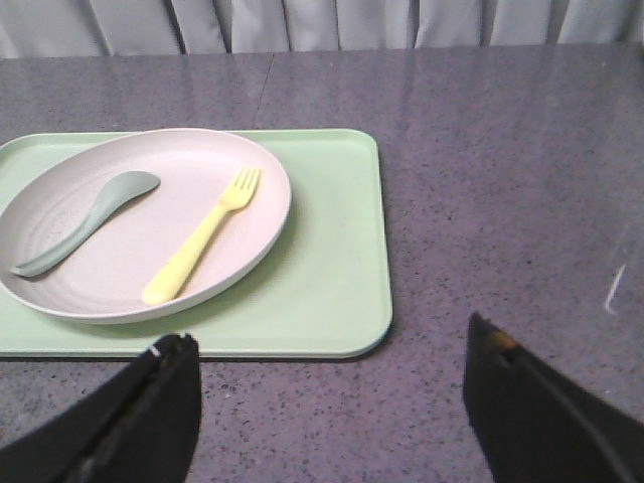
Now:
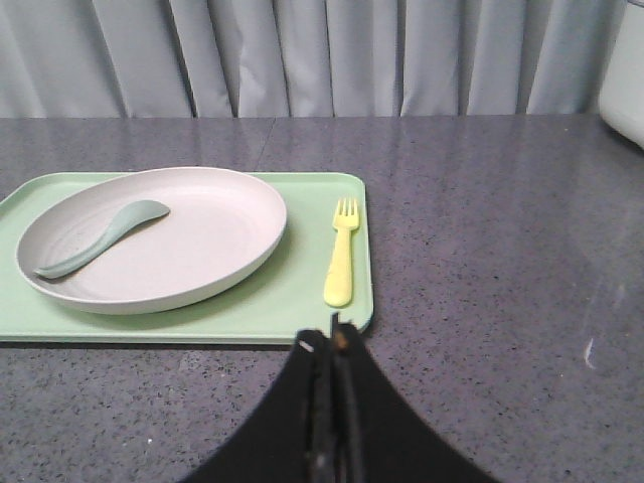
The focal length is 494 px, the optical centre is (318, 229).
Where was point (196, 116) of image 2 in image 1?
[185, 52]
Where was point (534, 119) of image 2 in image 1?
[567, 50]
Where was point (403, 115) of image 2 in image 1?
[418, 47]
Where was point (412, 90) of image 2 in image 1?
[428, 16]
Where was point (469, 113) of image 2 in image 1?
[493, 43]
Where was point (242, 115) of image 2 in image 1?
[236, 50]
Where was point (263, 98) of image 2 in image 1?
[259, 29]
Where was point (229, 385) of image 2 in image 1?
[235, 409]
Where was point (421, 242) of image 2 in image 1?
[443, 216]
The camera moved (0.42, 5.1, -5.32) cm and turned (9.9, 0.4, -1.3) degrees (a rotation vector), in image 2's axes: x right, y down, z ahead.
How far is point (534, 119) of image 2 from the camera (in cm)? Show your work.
Match in image 1: (567, 50)
Lens distortion: small
Corrected for the turn = (567, 50) rotated by (-9.9, -0.4, 1.3) degrees = (555, 147)
Parallax in y = 147 - 119 = 28 px
Pixels from centre = 147 - 229 = -82 px
Depth = (focal length * move down - pixels from centre * move ahead) / parallax = (494 * 5.1 - (-82) * (-5.32)) / 28 = (2519.4 - 436.24) / 28 = 2083.16 / 28 = 74.4 cm
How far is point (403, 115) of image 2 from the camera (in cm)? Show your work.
Match in image 1: (418, 47)
Lens distortion: small
Corrected for the turn = (418, 47) rotated by (-9.9, -0.4, 1.3) degrees = (413, 141)
Parallax in y = 141 - 115 = 26 px
Pixels from centre = 141 - 229 = -88 px
Depth = (focal length * move down - pixels from centre * move ahead) / parallax = (494 * 5.1 - (-88) * (-5.32)) / 26 = (2519.4 - 468.16) / 26 = 2051.24 / 26 = 78.9 cm
